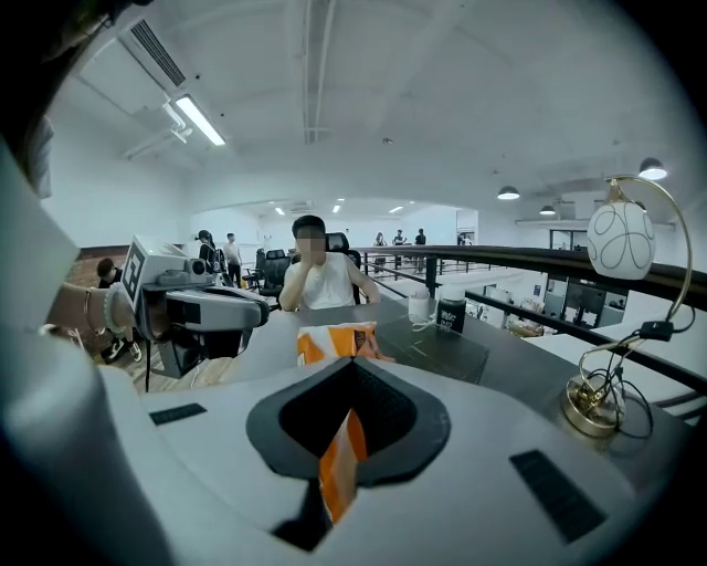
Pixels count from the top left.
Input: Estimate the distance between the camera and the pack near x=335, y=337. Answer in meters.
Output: The depth is 0.12 metres.
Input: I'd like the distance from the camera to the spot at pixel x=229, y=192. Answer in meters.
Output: 3.08 metres or so.
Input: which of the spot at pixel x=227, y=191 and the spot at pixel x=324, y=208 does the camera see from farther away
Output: That would be the spot at pixel x=324, y=208.
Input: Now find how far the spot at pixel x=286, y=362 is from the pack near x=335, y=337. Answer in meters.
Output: My estimate is 0.35 metres.
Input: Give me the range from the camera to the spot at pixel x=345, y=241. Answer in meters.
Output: About 1.25 metres from the camera.
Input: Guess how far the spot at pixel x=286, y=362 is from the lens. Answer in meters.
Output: It's roughly 0.39 metres from the lens.
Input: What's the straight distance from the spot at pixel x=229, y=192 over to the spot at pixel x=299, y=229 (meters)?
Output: It's about 3.75 metres.
